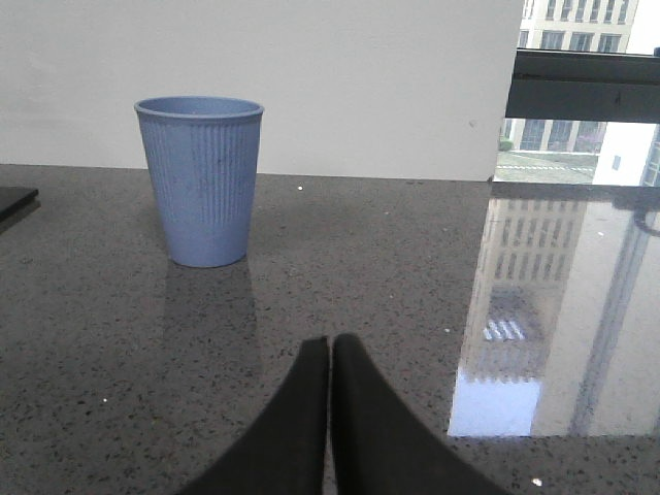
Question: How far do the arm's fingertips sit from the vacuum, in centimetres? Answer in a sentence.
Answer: I can't answer that: there isn't a vacuum in the photo.

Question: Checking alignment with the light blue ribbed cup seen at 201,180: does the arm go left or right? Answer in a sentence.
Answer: In the photo, the light blue ribbed cup seen at 201,180 is found to the left of the gripper.

